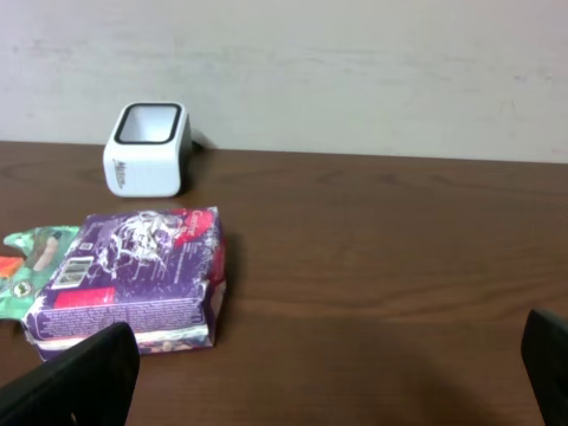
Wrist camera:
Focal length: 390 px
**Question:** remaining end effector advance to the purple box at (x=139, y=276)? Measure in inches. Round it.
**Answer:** I'd say 6 inches.

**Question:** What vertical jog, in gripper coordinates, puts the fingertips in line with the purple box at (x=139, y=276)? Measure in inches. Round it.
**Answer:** Shift 3 inches down.

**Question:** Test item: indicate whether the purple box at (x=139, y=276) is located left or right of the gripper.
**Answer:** Left, judging by the image.

